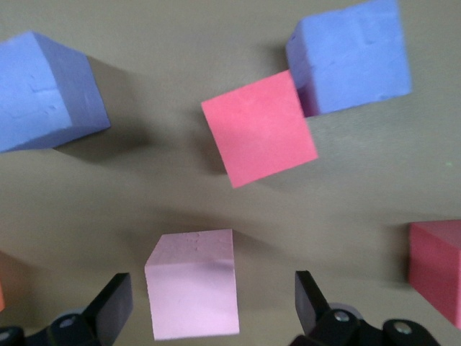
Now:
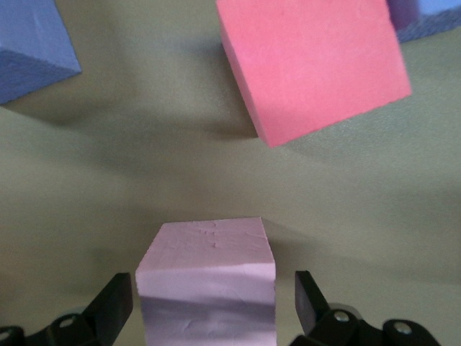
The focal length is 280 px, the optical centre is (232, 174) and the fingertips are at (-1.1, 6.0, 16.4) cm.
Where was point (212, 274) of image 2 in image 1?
[193, 267]
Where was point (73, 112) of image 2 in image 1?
[103, 153]
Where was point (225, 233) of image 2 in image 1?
[205, 241]
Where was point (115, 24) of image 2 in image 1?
[135, 95]
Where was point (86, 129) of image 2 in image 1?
[111, 165]
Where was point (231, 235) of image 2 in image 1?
[209, 242]
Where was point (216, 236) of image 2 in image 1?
[198, 243]
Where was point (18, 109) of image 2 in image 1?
[64, 151]
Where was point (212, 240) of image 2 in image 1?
[195, 245]
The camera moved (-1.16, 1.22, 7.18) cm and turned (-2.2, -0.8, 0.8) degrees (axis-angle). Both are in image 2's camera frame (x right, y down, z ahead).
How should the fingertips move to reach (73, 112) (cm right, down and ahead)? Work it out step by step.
Match in image 1: (103, 153)
Lens distortion: small
With the camera's turn undone = (103, 153) rotated by (2.2, 0.8, -0.8) degrees = (107, 144)
Disparity in x = 107 - 73 = 34 px
Pixels from centre = 107 - 232 = -125 px
Depth = (focal length · move right - pixels from centre · move ahead) / disparity = (280 · (-1.16) - (-125) · 7.18) / 34 = (-324.8 - (-897.5)) / 34 = 572.7 / 34 = 16.8 cm
Right of the camera = (x - centre x) · depth / focal length = (73 - 232) · 16.8 / 280 = -9.5 cm
Down from the camera = (y - centre y) · depth / focal length = (112 - 174) · 16.8 / 280 = -3.7 cm
Offset = (right, down, depth) - fingertips = (-9.5, -3.7, 16.8) - (-1.1, 6.0, 16.4) = (-8.4, -9.7, 0.4) cm
Is that point where the fingertips would close? no
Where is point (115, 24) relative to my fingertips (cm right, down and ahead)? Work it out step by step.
Match in image 1: (135, 95)
Lens distortion: small
With the camera's turn undone = (135, 95) rotated by (2.2, 0.8, -0.8) degrees = (137, 85)
Disparity in y = 85 - 24 = 61 px
Pixels from centre = 85 - 174 = -89 px
Depth = (focal length · move down - pixels from centre · move ahead) / disparity = (280 · 1.22 - (-89) · 7.18) / 61 = (341.6 - (-639.02)) / 61 = 980.62 / 61 = 16.1 cm
Right of the camera = (x - centre x) · depth / focal length = (115 - 232) · 16.1 / 280 = -6.7 cm
Down from the camera = (y - centre y) · depth / focal length = (24 - 174) · 16.1 / 280 = -8.6 cm
Offset = (right, down, depth) - fingertips = (-6.7, -8.6, 16.1) - (-1.1, 6.0, 16.4) = (-5.6, -14.6, -0.3) cm
Is that point where the fingertips would close? no
